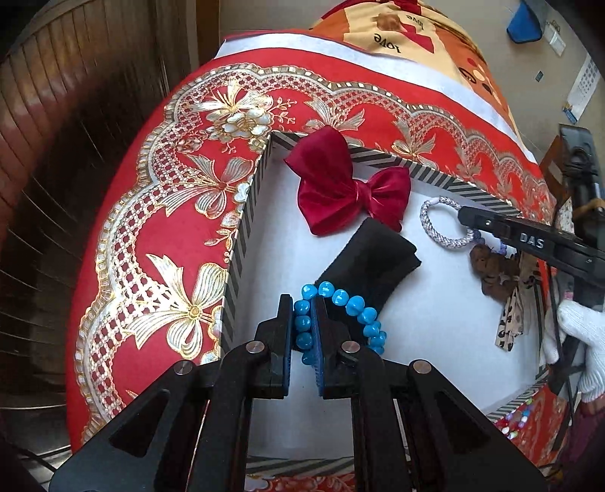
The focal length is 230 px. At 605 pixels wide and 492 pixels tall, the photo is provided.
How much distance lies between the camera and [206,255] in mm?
157

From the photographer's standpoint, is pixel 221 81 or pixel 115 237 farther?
pixel 221 81

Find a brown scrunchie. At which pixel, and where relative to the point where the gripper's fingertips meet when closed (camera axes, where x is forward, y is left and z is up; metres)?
(492, 269), offset (0.033, -0.181, 0.015)

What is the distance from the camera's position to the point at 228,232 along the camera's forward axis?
0.549ft

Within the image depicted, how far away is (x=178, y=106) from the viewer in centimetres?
21.1

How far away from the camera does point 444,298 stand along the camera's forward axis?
0.170 metres

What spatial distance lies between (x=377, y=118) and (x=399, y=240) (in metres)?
0.173

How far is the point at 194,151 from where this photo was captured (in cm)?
19.4

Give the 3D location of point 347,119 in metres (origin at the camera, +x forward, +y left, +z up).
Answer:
(0.234, -0.054, 0.146)

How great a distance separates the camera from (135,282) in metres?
0.139

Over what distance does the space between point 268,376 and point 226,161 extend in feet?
0.609

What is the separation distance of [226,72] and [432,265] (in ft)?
1.043

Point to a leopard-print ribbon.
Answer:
(509,322)

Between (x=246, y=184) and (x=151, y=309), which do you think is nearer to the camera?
(x=151, y=309)

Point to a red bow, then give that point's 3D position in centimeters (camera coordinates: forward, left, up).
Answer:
(348, 189), at (17.1, -3.7, 4.4)

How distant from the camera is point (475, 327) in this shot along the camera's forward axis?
163mm

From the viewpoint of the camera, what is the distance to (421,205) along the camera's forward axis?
8.09 inches

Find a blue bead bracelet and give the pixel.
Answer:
[356,307]

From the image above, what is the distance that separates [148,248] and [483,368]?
311mm

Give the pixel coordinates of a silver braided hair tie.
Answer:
(435, 223)

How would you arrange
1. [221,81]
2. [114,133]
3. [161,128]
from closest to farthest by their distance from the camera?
[161,128] < [221,81] < [114,133]

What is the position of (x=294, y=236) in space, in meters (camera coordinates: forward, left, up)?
(0.170, 0.004, 0.008)
